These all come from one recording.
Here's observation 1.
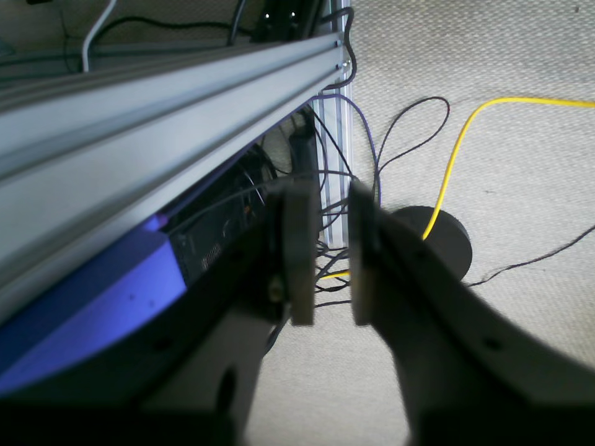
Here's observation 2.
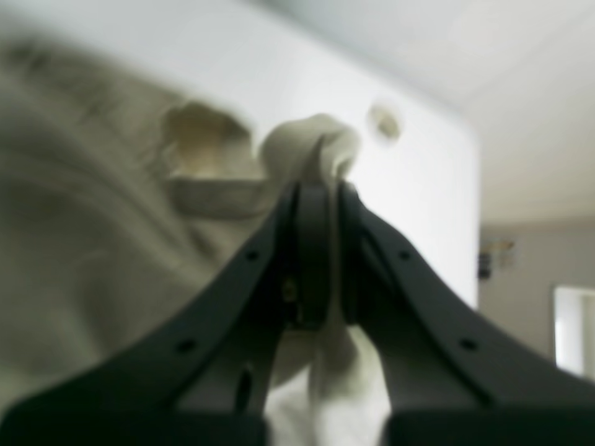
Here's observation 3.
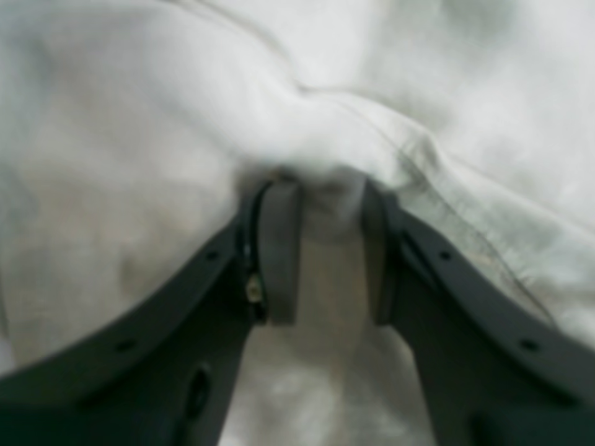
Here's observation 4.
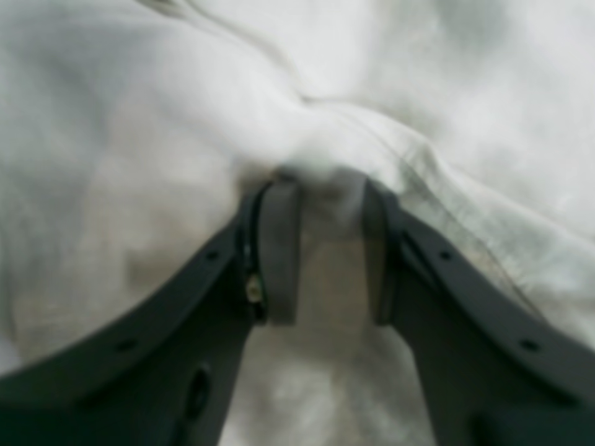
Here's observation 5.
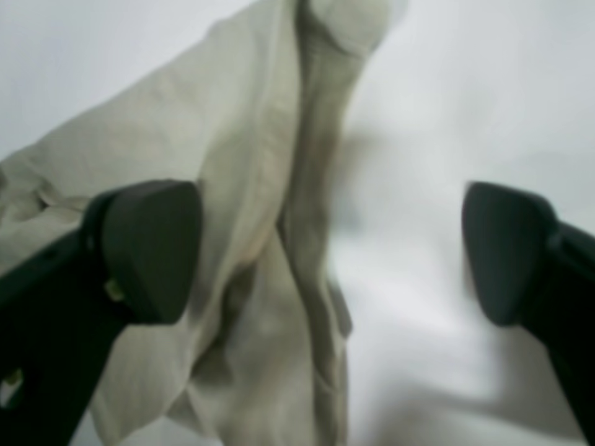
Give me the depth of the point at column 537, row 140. 10.6 cm
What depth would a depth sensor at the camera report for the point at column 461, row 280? 12.4 cm
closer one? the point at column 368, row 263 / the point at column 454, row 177 The point at column 454, row 177
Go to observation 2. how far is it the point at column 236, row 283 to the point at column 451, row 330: 4.6 cm
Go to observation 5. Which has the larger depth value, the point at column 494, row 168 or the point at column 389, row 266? The point at column 389, row 266
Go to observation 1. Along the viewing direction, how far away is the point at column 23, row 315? 12.5 cm
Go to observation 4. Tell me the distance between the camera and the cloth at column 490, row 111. 11.8 cm
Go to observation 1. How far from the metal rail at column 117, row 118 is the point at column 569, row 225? 74.7 cm
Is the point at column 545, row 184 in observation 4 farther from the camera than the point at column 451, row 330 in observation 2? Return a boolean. True
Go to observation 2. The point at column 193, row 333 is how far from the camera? 6.4 cm
